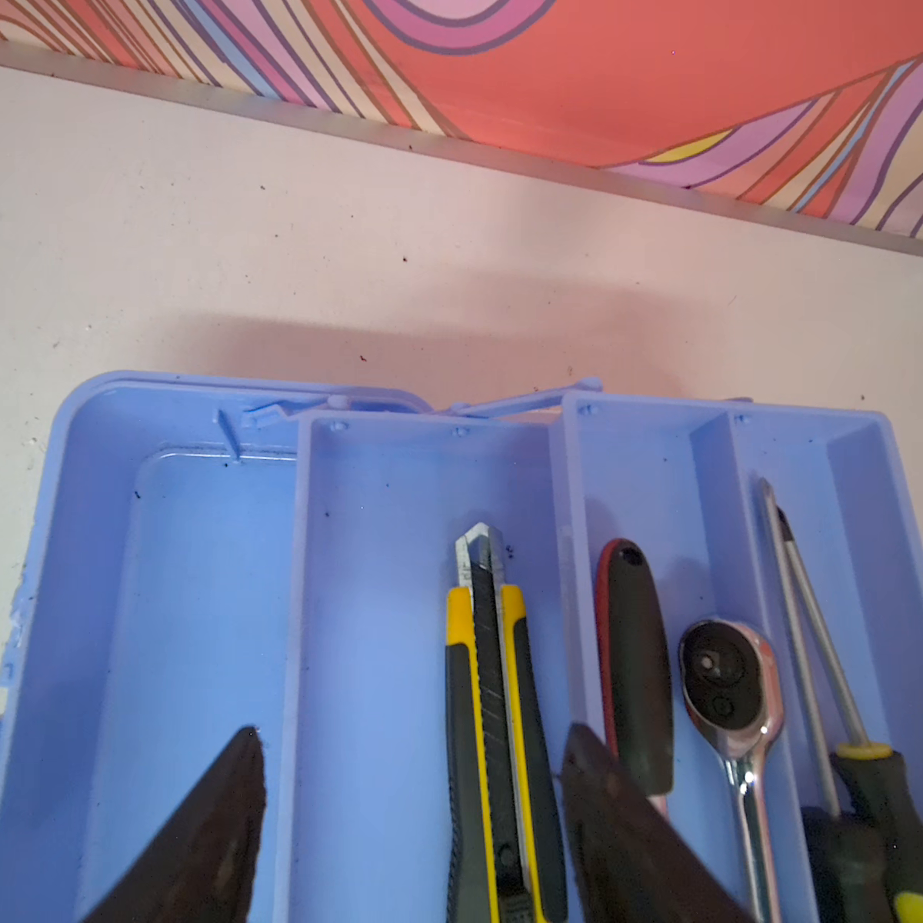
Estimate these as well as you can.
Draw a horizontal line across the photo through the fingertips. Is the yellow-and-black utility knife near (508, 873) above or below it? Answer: Below
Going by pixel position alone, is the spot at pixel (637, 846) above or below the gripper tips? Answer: Below
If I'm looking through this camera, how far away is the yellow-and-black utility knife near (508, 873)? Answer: Approximately 166 mm
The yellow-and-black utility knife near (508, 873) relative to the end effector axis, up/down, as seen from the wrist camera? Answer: 98 mm down
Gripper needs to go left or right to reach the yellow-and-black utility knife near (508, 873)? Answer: Right
